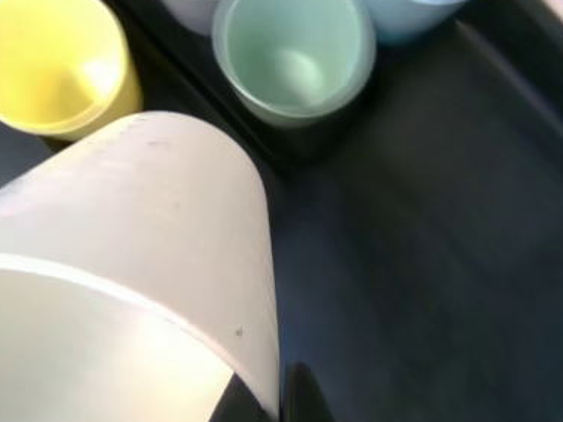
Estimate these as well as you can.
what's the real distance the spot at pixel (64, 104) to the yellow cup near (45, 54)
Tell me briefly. Best guess: 3.3 cm.
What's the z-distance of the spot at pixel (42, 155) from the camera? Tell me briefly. Approximately 32.2 cm.
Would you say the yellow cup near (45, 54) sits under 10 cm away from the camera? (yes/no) no
